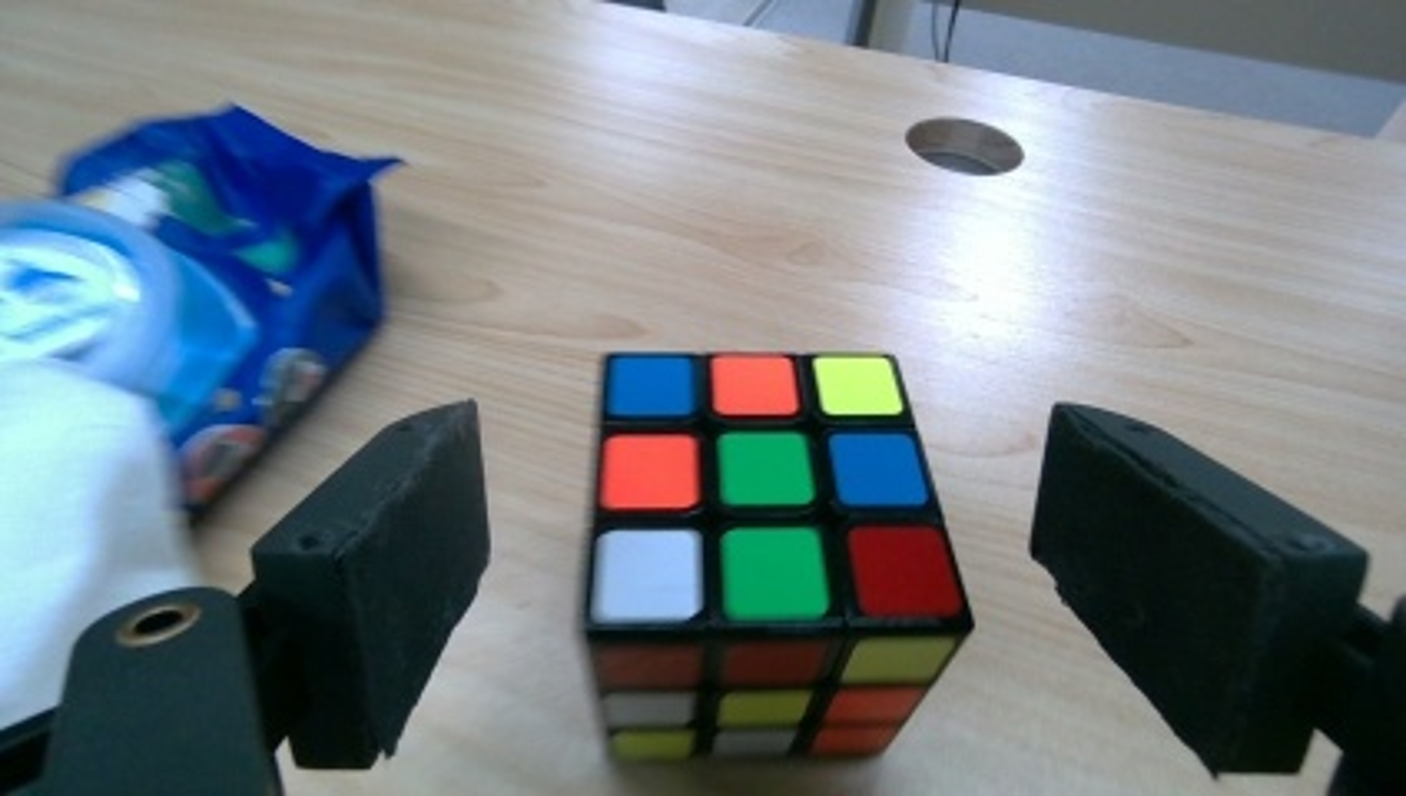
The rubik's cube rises 0.058 meters from the table.
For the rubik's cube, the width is 0.055 meters.
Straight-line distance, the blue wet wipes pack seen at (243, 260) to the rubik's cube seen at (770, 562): 0.197 meters.
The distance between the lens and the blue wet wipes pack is 0.217 meters.
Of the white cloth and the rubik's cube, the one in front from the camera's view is the rubik's cube.
